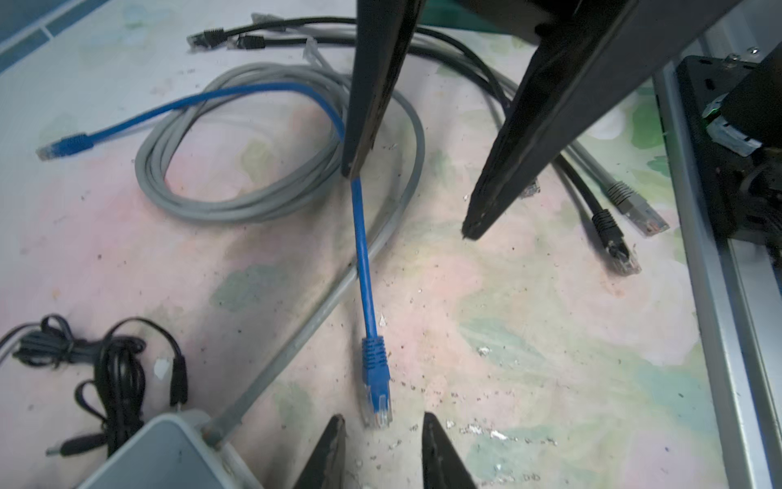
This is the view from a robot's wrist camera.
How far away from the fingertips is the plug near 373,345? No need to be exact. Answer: about 0.05 m
